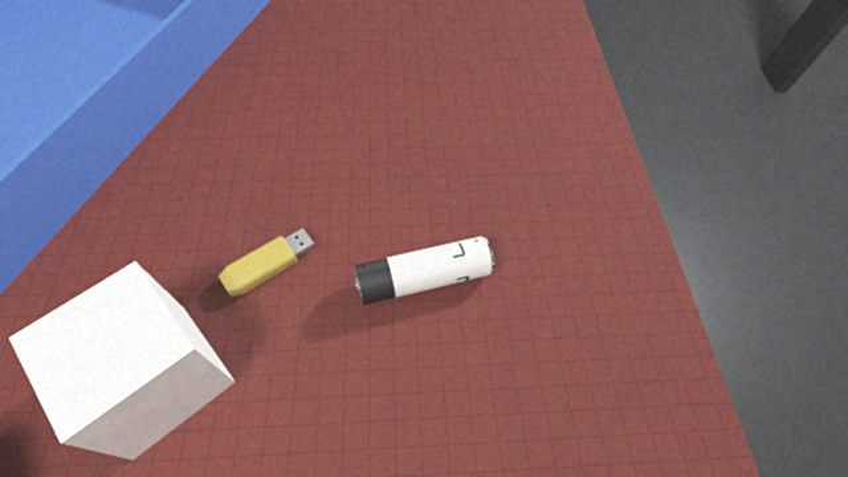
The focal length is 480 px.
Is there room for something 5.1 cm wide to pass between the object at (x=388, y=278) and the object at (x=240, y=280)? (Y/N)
N.
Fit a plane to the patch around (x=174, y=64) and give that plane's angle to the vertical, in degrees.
Approximately 0°.
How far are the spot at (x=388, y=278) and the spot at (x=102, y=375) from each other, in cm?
Approximately 12.2 cm.
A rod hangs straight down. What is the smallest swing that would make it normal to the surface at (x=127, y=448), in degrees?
Approximately 90°.
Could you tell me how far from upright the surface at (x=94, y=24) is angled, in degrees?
Approximately 90°.
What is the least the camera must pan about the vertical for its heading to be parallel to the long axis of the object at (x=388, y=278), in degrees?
Approximately 72°.
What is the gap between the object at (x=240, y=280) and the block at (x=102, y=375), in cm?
Approximately 2.2 cm.
